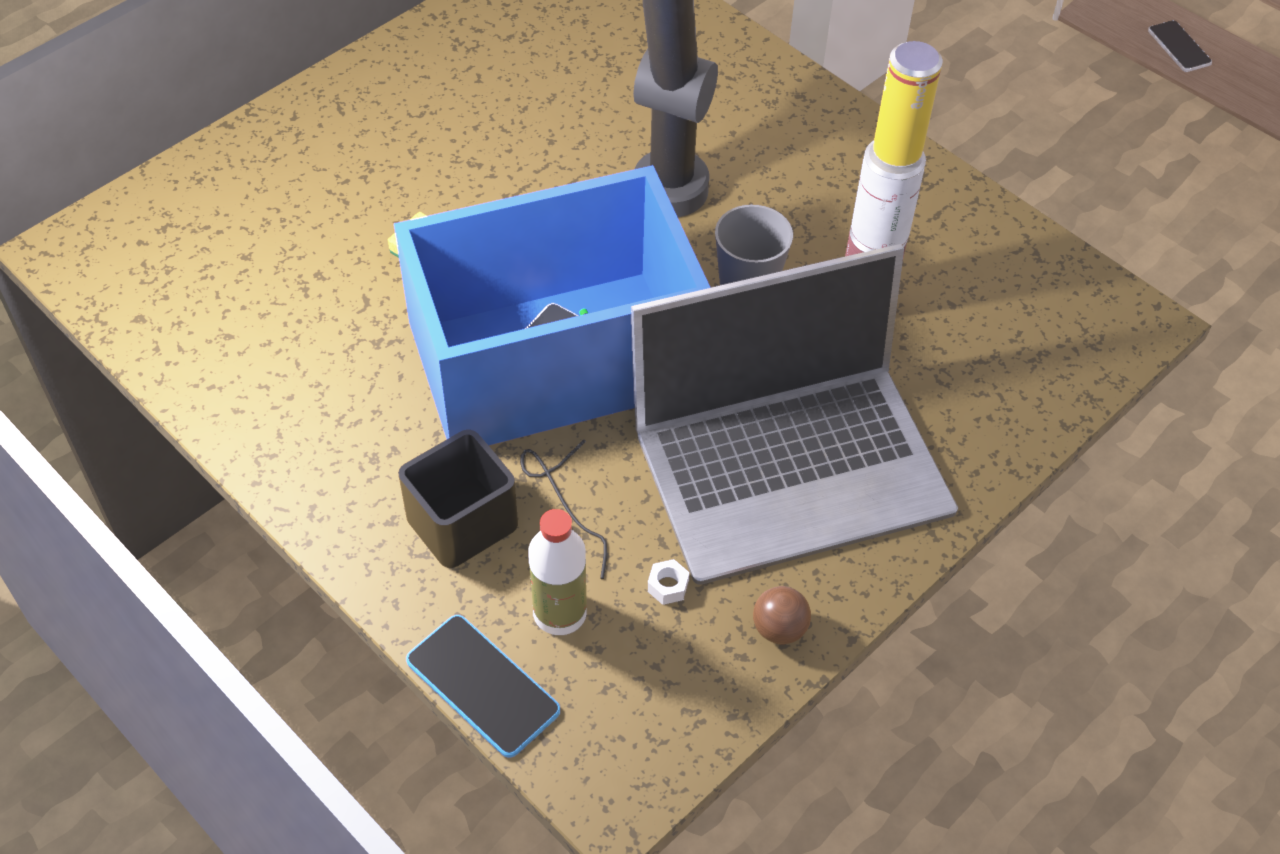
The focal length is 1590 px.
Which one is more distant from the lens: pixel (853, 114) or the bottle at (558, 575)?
pixel (853, 114)

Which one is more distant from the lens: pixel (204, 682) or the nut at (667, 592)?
nut at (667, 592)

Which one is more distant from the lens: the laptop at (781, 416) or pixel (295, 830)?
laptop at (781, 416)

